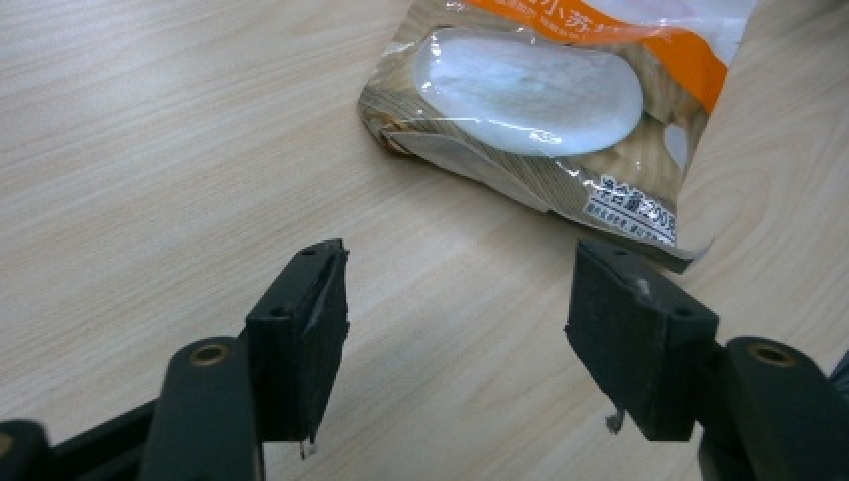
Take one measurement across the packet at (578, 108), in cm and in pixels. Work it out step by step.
Real size ≈ 13.9 cm
Edge pixels: (376, 67), (702, 133)
Apparent size = √((702 - 376)² + (133 - 67)²) = 333 px
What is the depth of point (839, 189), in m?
0.194
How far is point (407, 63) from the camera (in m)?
0.170
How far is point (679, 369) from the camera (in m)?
0.069
